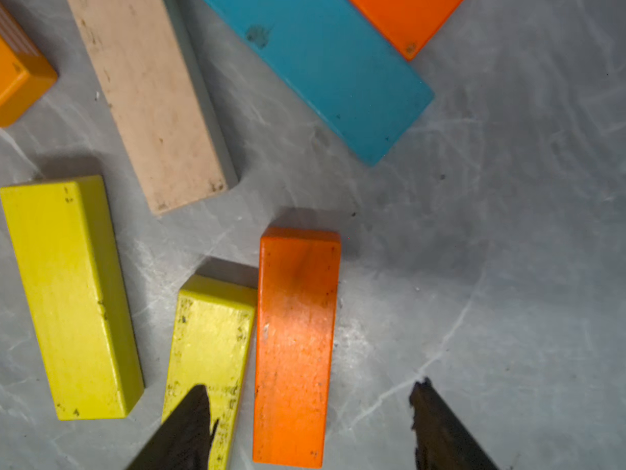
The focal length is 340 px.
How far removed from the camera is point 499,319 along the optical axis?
14.1 cm

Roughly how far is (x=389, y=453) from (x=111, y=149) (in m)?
0.17

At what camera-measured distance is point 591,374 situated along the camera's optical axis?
0.14 meters

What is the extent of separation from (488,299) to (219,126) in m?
0.12

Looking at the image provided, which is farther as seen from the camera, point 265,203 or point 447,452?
point 265,203

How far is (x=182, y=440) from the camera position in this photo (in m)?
0.08

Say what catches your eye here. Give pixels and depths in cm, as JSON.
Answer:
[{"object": "wider yellow block", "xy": [72, 296], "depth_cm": 13.1}, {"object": "reddish-orange block", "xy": [294, 344], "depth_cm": 13.2}, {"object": "pale bare-wood block", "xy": [135, 58], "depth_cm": 10.8}, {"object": "narrow yellow block", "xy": [212, 329], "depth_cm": 13.2}, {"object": "blue block", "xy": [294, 30], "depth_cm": 10.3}]

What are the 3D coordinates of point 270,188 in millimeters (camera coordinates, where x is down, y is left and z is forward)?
(-17, 16, 131)

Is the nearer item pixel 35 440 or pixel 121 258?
pixel 121 258

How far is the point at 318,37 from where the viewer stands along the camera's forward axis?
0.340 feet

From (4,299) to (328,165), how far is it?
14.8cm

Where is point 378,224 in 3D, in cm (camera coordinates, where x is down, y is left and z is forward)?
(-0.5, -2.5, 13.3)

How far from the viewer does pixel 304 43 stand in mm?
104

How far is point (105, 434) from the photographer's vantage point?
165 millimetres

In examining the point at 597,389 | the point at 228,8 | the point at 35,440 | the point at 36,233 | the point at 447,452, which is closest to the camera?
the point at 447,452

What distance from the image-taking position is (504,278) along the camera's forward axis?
136 mm

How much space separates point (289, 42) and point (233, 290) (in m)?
0.09

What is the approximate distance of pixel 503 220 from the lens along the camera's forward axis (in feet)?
0.43
